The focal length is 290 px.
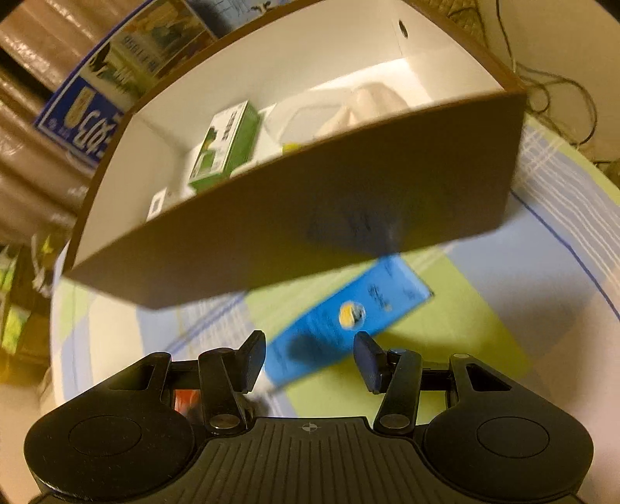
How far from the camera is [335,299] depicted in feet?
0.65

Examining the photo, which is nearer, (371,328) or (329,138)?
(329,138)

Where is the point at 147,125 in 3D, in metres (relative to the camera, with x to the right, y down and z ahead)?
(-0.223, -0.195, 0.317)

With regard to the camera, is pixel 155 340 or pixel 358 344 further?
pixel 155 340

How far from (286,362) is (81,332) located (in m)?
0.41

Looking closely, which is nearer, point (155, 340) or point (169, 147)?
point (155, 340)

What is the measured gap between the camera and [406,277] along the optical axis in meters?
0.19

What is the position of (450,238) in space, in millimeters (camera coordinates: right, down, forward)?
(94, -20, 178)

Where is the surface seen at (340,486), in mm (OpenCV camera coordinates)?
(5, 37, 39)

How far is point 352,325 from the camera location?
18.7 centimetres

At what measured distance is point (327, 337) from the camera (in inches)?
7.40

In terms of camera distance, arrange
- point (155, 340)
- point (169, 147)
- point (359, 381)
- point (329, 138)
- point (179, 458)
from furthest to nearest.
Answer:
point (169, 147)
point (155, 340)
point (359, 381)
point (329, 138)
point (179, 458)

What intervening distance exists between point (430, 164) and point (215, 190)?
9.4 cm

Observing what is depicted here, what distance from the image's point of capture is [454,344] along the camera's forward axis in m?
0.16

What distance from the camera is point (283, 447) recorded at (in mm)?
49

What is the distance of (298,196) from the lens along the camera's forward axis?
0.13 meters

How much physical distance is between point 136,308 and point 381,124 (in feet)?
1.10

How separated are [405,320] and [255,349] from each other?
0.10 metres

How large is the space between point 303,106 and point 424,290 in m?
0.25

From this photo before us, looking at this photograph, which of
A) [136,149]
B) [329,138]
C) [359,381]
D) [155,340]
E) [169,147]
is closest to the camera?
[329,138]

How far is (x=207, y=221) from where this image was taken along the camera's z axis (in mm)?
140

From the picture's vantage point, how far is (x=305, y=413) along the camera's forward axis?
0.18 metres

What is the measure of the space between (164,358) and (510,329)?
0.18 m
